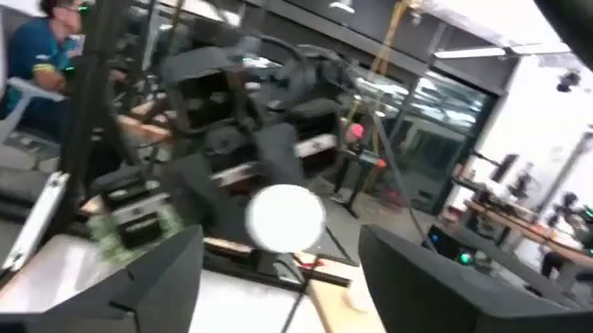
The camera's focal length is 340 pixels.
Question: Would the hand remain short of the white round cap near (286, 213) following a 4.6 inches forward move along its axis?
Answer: no

